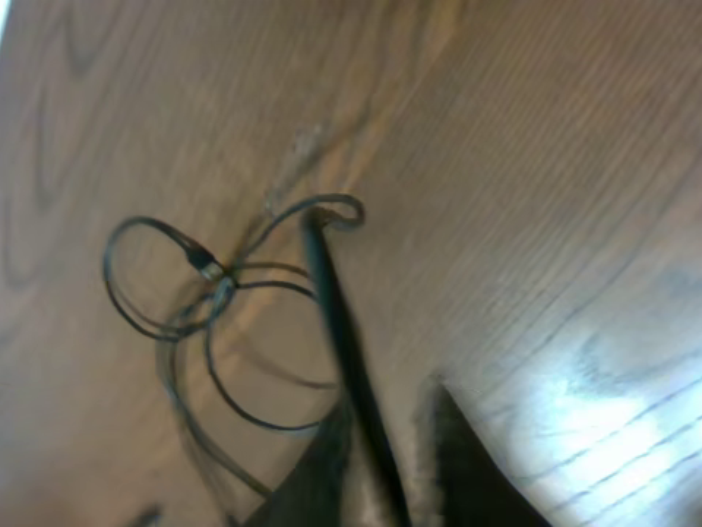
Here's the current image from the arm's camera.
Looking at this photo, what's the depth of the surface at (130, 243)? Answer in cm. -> 42.6
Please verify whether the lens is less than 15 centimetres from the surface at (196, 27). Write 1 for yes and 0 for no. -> 0
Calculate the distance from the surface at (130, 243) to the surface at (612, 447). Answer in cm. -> 40.4
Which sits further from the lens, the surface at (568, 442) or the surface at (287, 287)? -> surface at (287, 287)
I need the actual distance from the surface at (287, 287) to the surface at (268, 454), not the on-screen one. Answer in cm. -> 15.3
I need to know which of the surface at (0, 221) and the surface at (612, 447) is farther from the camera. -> surface at (0, 221)
